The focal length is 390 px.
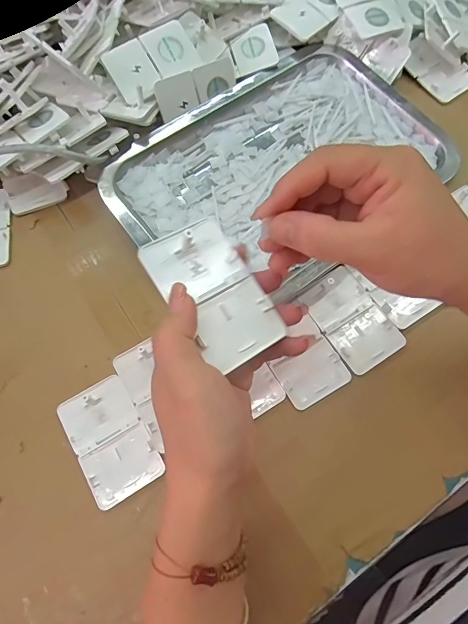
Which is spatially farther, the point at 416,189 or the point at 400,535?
the point at 400,535

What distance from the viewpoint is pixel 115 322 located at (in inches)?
13.09

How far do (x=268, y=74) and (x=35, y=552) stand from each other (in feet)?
1.562

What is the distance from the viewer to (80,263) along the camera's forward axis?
354mm

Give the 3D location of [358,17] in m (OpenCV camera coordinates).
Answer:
(0.130, -0.308, 0.406)

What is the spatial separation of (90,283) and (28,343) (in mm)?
72

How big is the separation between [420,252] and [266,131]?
0.271m

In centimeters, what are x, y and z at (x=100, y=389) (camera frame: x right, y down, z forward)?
(-10.7, 6.1, 31.0)

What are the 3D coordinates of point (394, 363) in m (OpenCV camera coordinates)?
(0.130, 0.042, 0.316)

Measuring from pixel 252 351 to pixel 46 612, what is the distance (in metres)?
0.224

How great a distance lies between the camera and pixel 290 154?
389mm

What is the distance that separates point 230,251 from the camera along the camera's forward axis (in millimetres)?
235

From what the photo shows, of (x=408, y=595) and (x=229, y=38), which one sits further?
(x=229, y=38)

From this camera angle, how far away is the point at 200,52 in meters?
0.393

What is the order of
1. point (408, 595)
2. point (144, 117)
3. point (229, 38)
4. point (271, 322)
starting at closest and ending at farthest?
point (271, 322) → point (408, 595) → point (144, 117) → point (229, 38)

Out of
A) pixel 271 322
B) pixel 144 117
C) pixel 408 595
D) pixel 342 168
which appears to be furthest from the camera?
pixel 144 117

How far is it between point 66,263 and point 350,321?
0.257 meters

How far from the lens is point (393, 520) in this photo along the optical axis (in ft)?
0.909

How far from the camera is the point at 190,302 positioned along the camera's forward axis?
0.672ft

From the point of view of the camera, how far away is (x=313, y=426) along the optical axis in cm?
29.9

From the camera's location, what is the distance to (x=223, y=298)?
0.227 meters

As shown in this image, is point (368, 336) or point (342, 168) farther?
point (368, 336)

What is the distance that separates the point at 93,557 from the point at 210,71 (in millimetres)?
434
